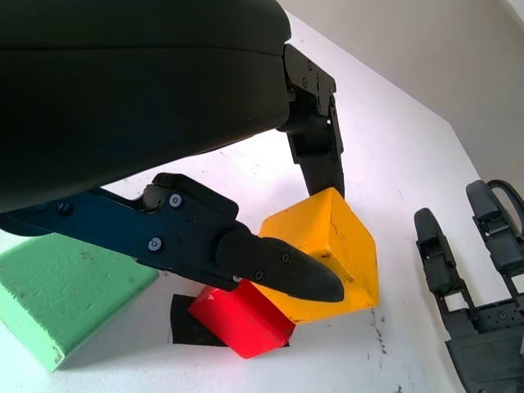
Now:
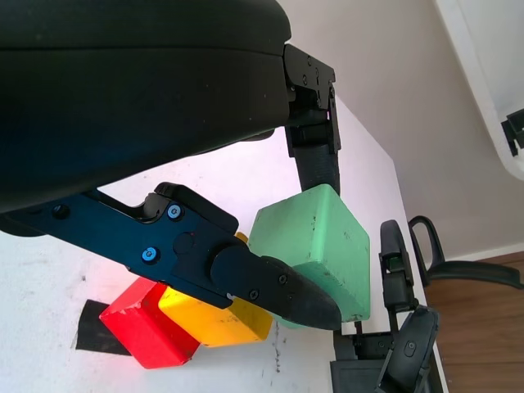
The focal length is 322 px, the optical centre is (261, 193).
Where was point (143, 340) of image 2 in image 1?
[237, 324]
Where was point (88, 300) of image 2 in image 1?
[174, 295]
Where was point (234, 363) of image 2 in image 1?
[335, 347]
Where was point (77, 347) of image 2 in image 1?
[174, 342]
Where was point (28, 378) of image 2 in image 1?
[135, 374]
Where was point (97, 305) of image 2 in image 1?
[185, 299]
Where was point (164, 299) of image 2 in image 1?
hidden
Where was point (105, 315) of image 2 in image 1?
[194, 306]
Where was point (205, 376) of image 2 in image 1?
[308, 363]
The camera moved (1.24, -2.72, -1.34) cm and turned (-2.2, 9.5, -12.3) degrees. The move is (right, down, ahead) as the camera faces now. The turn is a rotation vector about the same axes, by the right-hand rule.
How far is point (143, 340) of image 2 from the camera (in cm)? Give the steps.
In image 1: (237, 324)
Lens distortion: small
Corrected for the turn = (237, 324) rotated by (2.2, -9.5, 12.3) degrees = (156, 300)
Disparity in y = 300 - 340 = -40 px
Pixels from centre = 300 - 193 = 107 px
Depth = (focal length * move down - pixels from centre * move ahead) / disparity = (322 * (-2.72) - 107 * (-1.34)) / (-40) = (-875.84 - (-143.38)) / (-40) = -732.46 / (-40) = 18.3 cm
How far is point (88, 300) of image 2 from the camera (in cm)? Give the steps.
In image 1: (174, 295)
Lens distortion: small
Corrected for the turn = (174, 295) rotated by (2.2, -9.5, 12.3) degrees = (95, 260)
Disparity in y = 260 - 300 = -40 px
Pixels from centre = 260 - 193 = 67 px
Depth = (focal length * move down - pixels from centre * move ahead) / disparity = (322 * (-2.72) - 67 * (-1.34)) / (-40) = (-875.84 - (-89.78)) / (-40) = -786.06 / (-40) = 19.7 cm
